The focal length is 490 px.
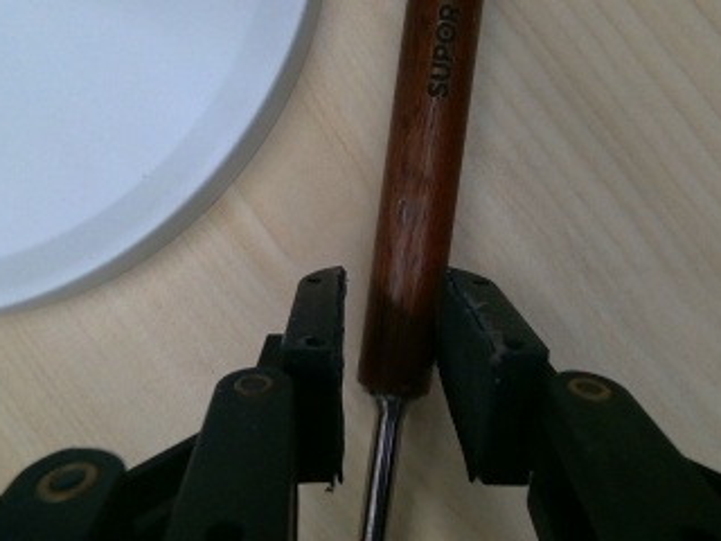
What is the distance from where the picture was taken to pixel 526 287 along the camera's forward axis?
5.06 inches

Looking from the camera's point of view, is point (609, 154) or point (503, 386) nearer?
point (503, 386)

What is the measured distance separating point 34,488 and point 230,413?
0.072 ft

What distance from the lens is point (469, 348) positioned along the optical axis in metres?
0.08

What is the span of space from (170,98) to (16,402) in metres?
0.09

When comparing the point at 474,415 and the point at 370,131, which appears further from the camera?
the point at 370,131

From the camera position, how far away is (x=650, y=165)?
0.13 m

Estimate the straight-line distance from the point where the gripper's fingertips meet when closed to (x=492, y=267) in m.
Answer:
0.03

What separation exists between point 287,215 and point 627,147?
9.0 centimetres

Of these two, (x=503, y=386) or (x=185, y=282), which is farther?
(x=185, y=282)

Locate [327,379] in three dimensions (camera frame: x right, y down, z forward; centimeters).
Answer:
(-0.5, 1.6, 7.2)

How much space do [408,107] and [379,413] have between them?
0.06 metres

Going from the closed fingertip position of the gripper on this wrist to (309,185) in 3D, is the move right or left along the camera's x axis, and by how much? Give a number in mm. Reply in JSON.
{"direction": "left", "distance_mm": 18}

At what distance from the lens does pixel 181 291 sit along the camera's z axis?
0.13m

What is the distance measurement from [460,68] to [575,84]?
5.5 cm

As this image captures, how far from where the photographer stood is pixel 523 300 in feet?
0.42

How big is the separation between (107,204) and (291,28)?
0.06 meters

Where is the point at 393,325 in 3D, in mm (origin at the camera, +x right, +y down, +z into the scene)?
(6, 10, 92)

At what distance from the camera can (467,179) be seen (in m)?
0.13

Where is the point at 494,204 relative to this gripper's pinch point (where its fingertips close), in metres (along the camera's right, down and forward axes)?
(0.030, -0.024, 0.016)

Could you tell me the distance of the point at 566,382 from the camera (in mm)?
67

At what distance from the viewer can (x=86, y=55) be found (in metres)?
0.12

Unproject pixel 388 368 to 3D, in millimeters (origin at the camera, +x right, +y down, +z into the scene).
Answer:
(5, 18, 92)

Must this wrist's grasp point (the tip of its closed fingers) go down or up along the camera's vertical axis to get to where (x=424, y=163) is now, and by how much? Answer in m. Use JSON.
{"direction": "up", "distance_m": 0.026}

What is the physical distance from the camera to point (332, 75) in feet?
0.43
